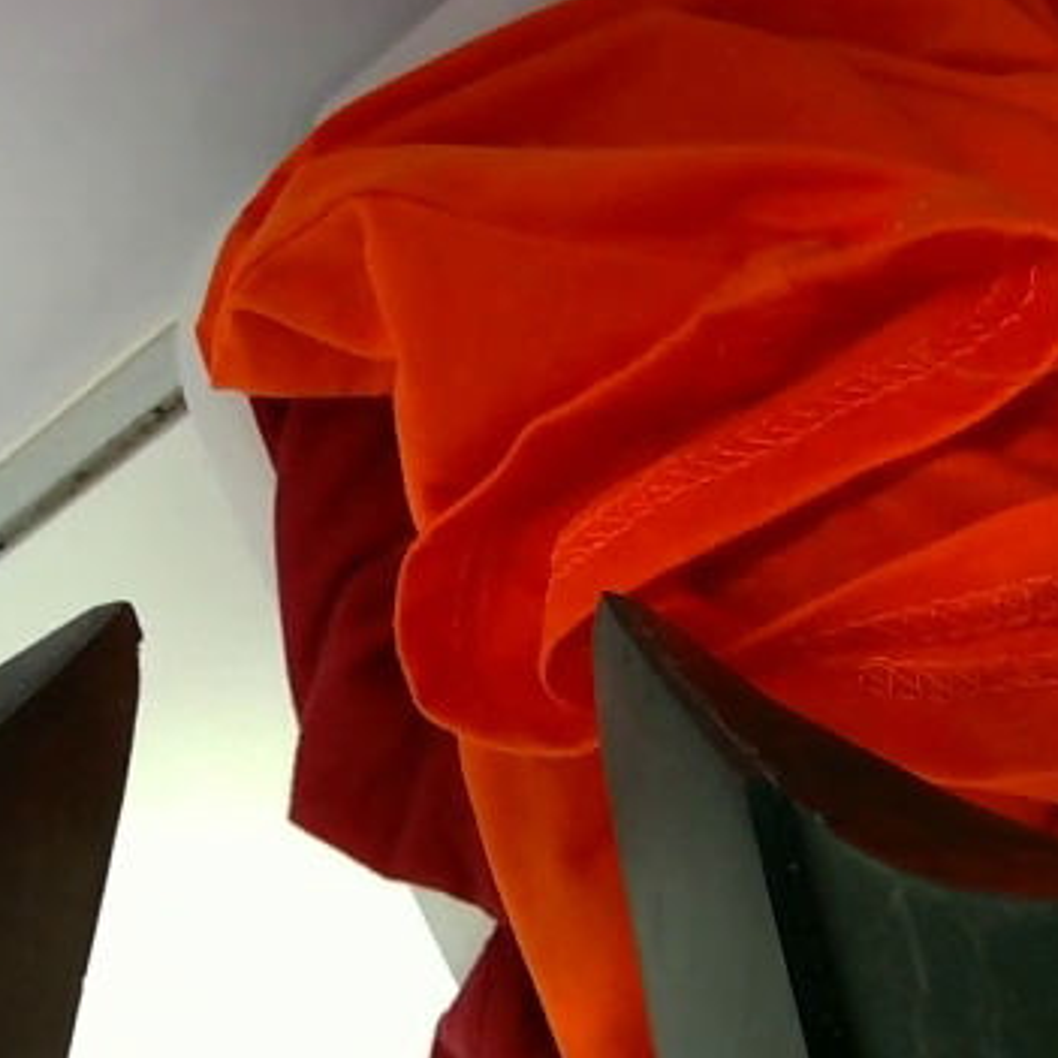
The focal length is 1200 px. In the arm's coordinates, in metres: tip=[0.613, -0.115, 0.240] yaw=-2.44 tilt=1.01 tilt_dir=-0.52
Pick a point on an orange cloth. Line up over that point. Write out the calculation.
Orange cloth: at (878, 308)
Spot straight below the gripper: (509, 599)
Error right in the picture ≈ 0.057 m
Error up in the picture ≈ 0.040 m
Picture right, in the arm's axes = (cos(yaw), sin(yaw)) = (cos(-2.44), sin(-2.44)) = (-0.764, -0.645)
Picture up, in the arm's axes = (-sin(yaw), cos(yaw)) = (0.645, -0.764)
Move = error right · picture right + error up · picture up = 0.057 · (-0.764, -0.645) + 0.040 · (0.645, -0.764) = (-0.018, -0.067) m
New position = tip + move = (0.613, -0.115) + (-0.018, -0.067) = (0.595, -0.182) m
Distance to move = √((-0.018)² + (-0.067)²) = 0.069 m
Lined up already (within 0.02 m)? 0.069 ≥ 0.02, so no
